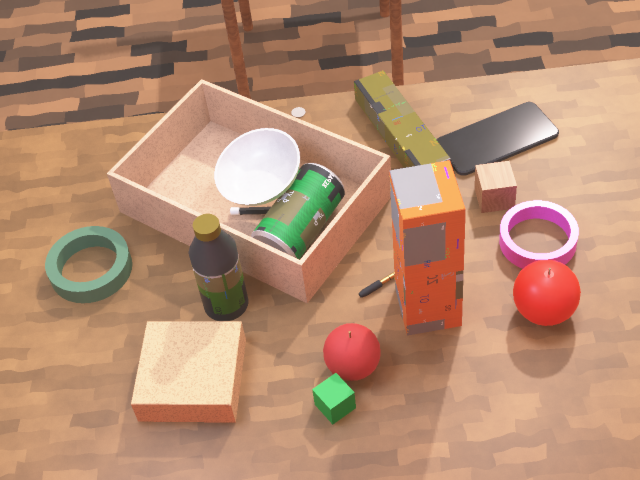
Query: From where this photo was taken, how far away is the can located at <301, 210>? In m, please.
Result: 1.31 meters.
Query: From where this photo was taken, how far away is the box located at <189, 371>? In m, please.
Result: 1.21 meters.
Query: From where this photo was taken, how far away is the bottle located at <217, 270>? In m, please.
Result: 1.23 meters.
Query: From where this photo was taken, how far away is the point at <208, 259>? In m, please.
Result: 1.22 meters.
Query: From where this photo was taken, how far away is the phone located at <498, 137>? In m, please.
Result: 1.45 meters.
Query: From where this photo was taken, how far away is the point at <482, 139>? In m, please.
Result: 1.45 meters.
